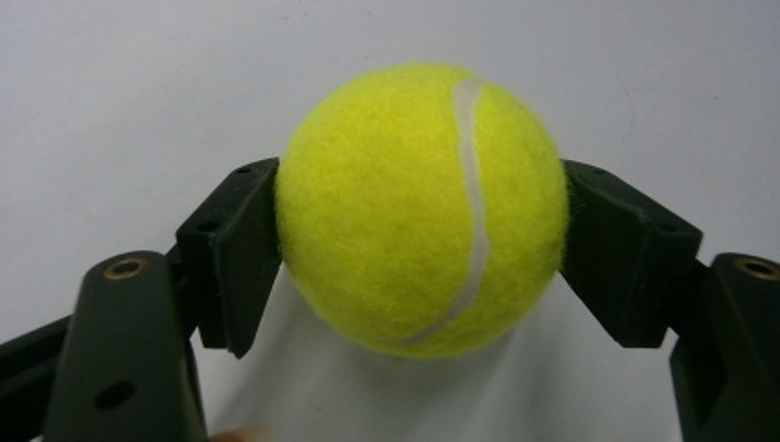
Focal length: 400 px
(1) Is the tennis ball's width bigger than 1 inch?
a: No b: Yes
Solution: b
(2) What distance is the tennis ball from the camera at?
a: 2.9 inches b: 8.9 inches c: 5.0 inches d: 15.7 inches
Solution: a
